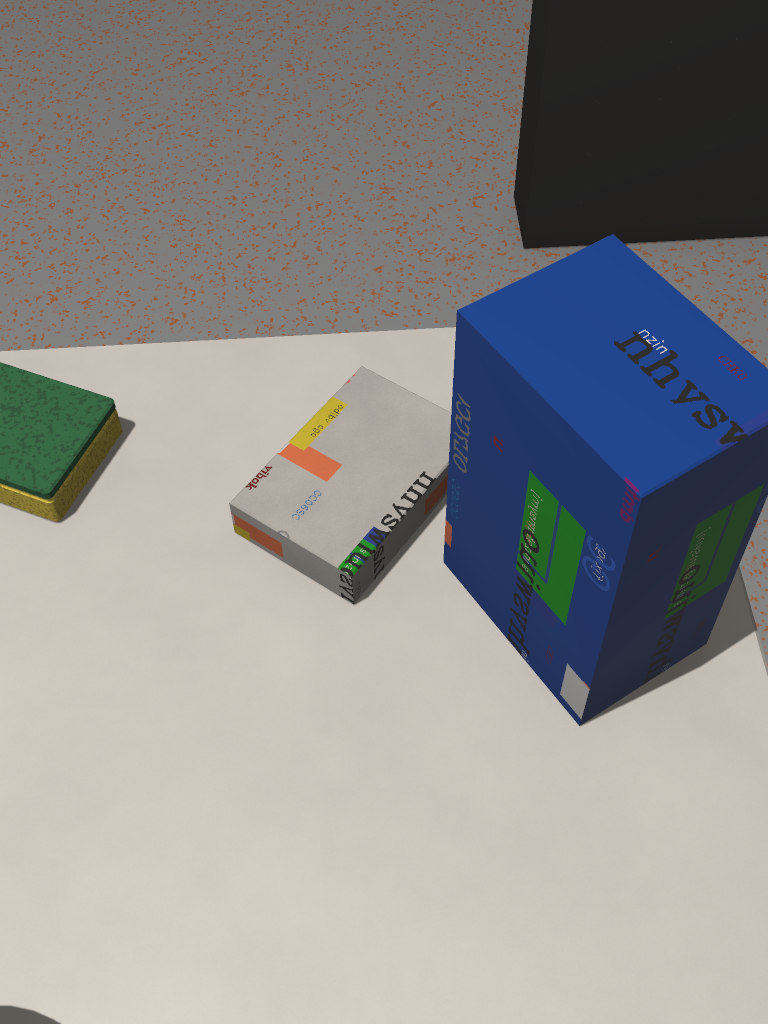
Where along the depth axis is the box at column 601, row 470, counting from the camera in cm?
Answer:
37.7 cm
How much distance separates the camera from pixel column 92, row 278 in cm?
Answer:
174.7 cm
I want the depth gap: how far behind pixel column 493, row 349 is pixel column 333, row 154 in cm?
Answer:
150.4 cm
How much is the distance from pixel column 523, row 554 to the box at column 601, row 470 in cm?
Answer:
8.7 cm
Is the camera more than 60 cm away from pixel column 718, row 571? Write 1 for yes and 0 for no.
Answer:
0
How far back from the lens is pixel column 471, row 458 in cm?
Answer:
45.8 cm
